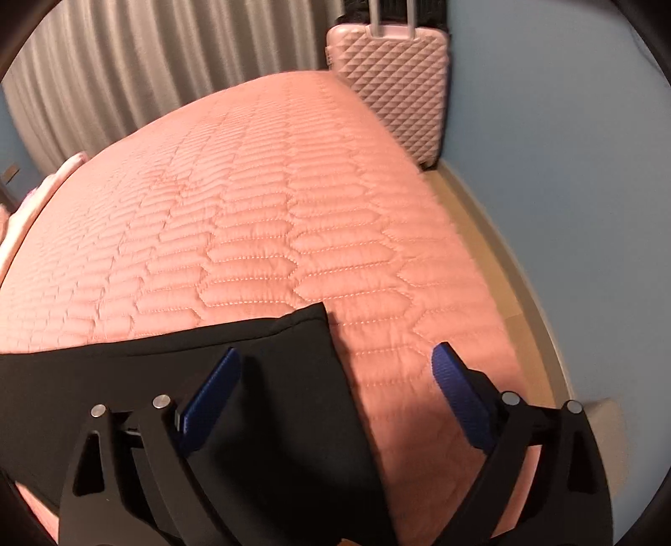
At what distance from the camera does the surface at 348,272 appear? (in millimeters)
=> About 158 mm.
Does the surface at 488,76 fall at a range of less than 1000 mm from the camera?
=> Yep.
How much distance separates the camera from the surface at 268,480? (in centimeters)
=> About 8.2 cm.
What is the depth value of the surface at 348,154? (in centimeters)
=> About 23.8 cm.
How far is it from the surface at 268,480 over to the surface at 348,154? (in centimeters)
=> About 26.3 cm.
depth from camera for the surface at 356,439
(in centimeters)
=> About 9.6 cm.
